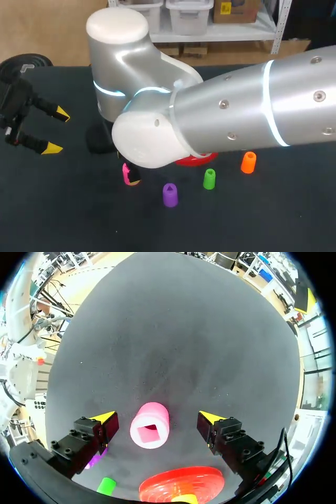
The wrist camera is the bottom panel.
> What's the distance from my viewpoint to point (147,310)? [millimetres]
146
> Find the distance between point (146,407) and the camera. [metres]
0.117
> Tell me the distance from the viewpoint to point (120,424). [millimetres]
135
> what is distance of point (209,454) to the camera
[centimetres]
12.8
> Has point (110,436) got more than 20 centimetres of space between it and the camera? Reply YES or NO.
NO
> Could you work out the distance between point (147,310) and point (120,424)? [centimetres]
16.8
